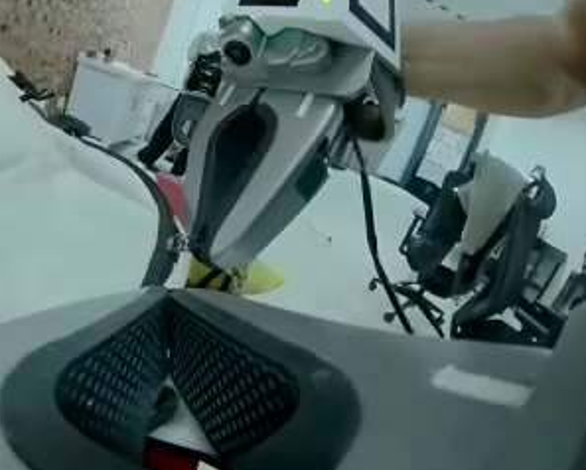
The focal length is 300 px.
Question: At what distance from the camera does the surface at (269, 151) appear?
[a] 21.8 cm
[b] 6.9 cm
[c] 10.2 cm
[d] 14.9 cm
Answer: [d] 14.9 cm

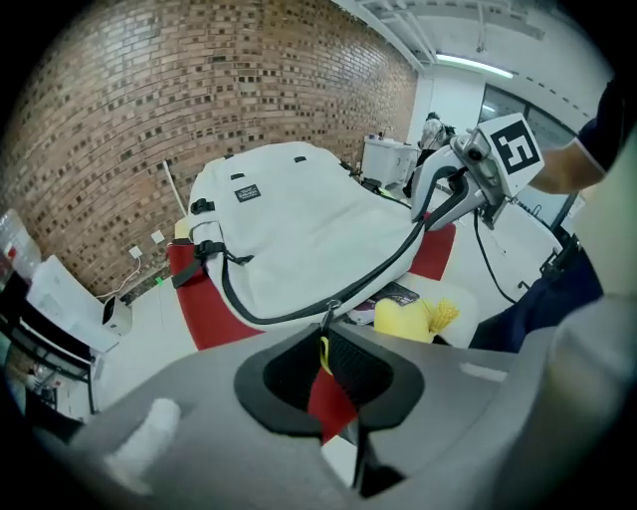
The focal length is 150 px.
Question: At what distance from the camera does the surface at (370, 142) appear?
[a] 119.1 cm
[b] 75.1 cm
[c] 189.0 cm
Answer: [c] 189.0 cm

